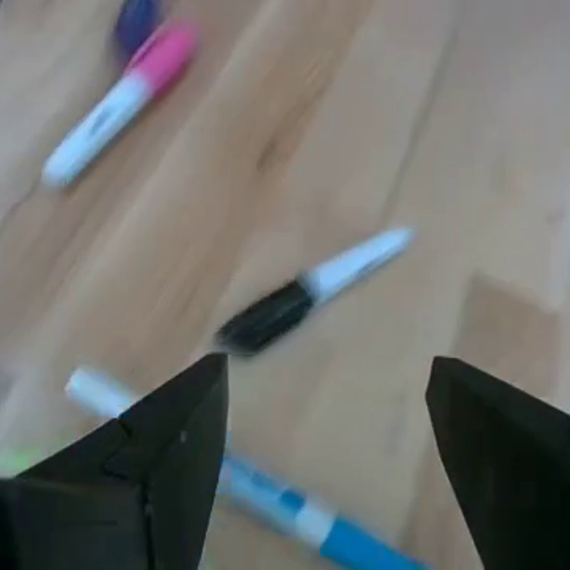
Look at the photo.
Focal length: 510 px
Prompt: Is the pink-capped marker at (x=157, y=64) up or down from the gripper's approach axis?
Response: up

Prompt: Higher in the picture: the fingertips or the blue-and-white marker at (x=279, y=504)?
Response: the fingertips

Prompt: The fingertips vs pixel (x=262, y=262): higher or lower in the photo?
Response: lower

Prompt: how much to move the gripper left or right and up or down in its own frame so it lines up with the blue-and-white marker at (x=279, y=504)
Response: left: 0.5 inches, then down: 2.2 inches

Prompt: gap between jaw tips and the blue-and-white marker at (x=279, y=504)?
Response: roughly 2.5 inches

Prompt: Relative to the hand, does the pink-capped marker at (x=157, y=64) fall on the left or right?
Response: left

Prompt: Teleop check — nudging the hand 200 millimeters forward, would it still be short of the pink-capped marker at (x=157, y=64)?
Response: no

